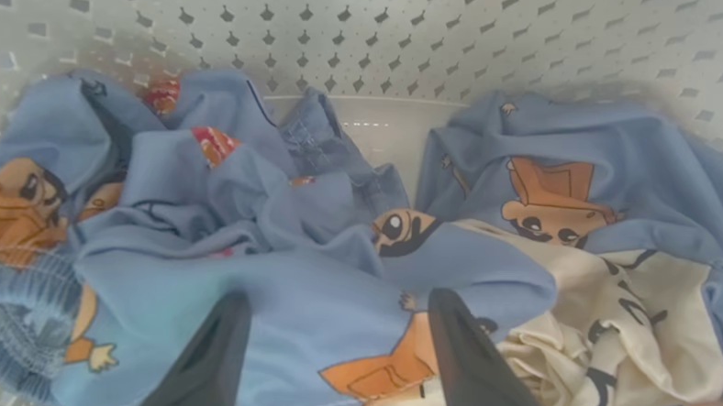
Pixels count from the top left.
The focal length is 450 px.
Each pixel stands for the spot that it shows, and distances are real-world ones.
The vector from pixel <640, 246> to pixel <517, 101> has a length of 7 cm.
Between pixel <640, 246> and pixel <494, 297>, the object deeper in the scene is pixel <640, 246>.
In this image, the depth of pixel <517, 101> is roughly 19 cm.
Relative to the camera, pixel <668, 77> sits at a depth of 15 cm.
